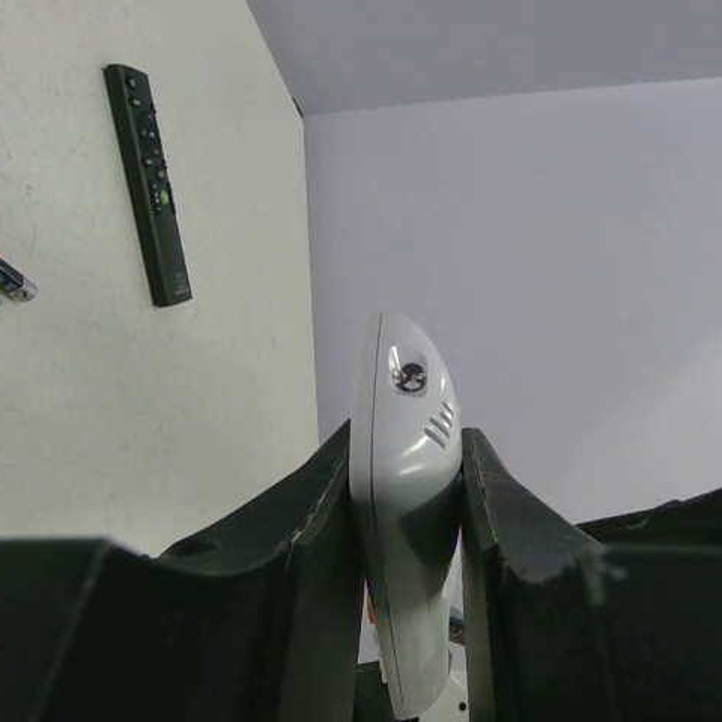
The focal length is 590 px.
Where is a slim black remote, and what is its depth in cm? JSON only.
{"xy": [128, 86], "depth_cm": 36.1}
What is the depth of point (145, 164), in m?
0.37
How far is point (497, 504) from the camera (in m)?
0.09
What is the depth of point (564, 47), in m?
0.81
